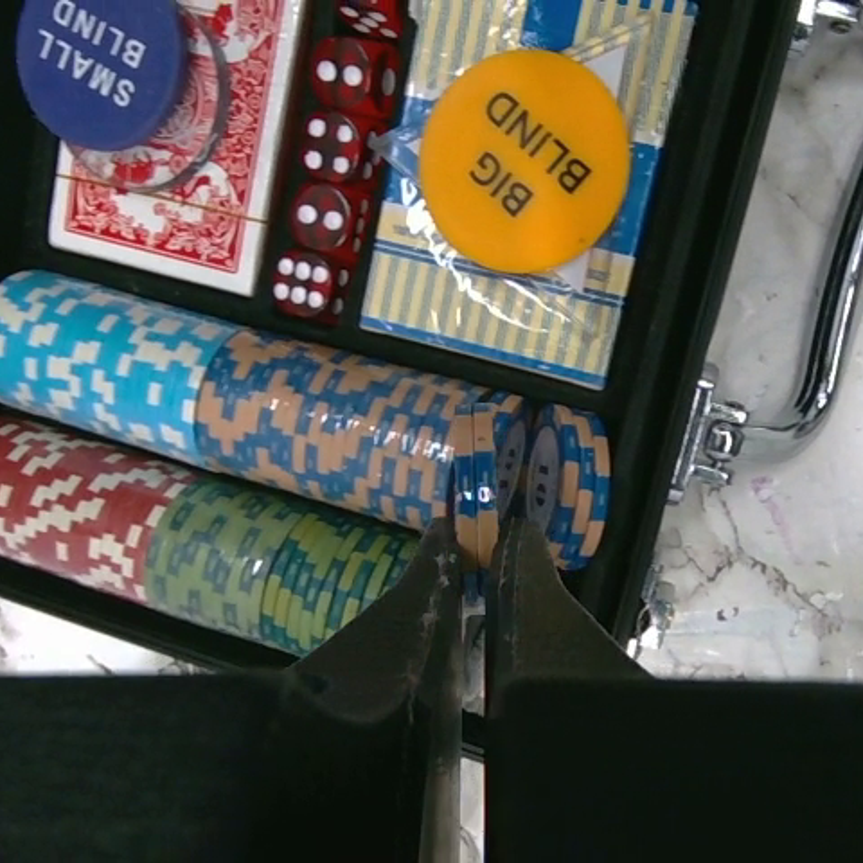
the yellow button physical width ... 4.8 cm.
